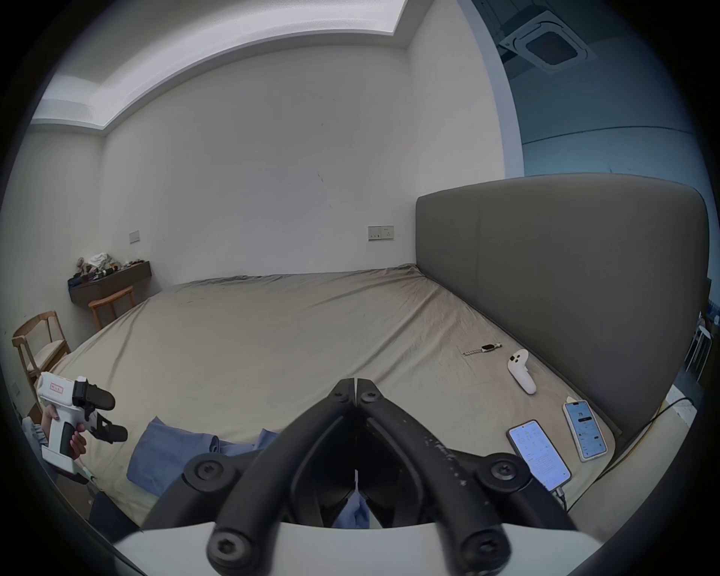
The spot at (501,445) is how far from the camera, in m? Answer in JSON.
Answer: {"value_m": 0.26}
The spot at (293,222) is how far from the camera, in m? Answer in JSON.
Answer: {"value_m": 1.35}
The spot at (360,192) is how far from the camera, in m? Answer in JSON.
Answer: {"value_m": 1.33}
